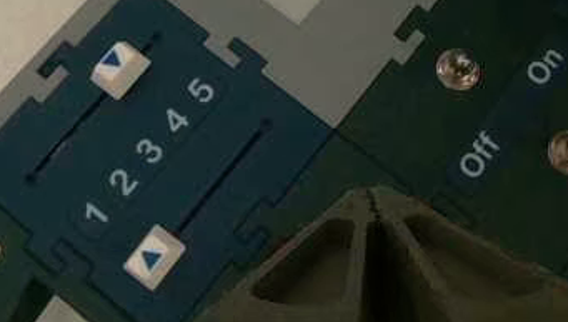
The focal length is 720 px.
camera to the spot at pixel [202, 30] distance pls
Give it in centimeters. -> Approx. 28.7 centimeters.
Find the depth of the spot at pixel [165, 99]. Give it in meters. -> Approx. 0.282 meters.
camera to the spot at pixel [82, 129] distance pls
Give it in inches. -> Approx. 11.0 inches.
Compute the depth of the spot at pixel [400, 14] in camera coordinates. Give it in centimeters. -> Approx. 28.7 centimeters.
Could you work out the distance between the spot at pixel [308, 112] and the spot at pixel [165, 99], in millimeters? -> Approx. 56 millimeters.
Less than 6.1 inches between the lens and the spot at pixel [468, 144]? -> No.
